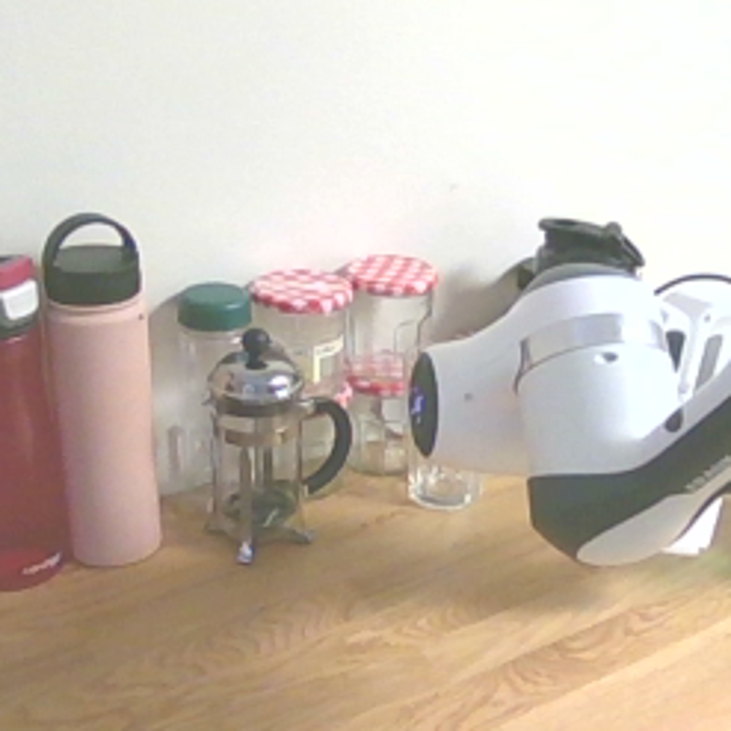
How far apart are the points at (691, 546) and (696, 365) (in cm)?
14.5
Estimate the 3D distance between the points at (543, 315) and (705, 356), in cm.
17.8
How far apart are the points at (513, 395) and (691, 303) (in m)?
0.166
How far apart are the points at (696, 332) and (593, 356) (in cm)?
15.4
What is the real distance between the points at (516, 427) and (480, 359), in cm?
5.3
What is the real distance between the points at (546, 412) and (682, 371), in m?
0.156
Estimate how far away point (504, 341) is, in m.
0.708
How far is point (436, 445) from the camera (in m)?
0.738
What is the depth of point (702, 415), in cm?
58.6
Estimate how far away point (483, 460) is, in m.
0.751
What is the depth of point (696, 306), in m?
0.802
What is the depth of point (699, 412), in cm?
58.8
